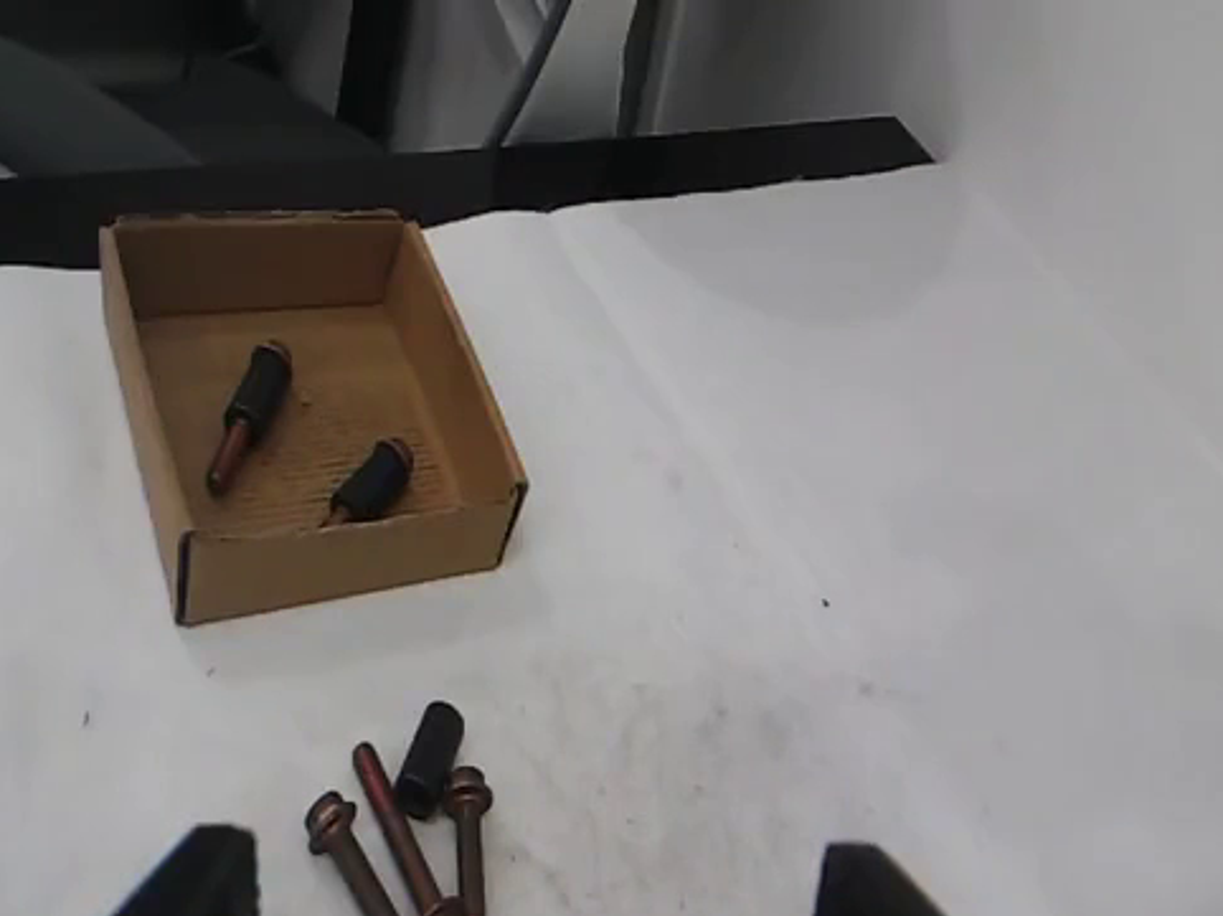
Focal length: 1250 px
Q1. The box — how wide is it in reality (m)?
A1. 0.137 metres

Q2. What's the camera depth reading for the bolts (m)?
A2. 0.387 metres

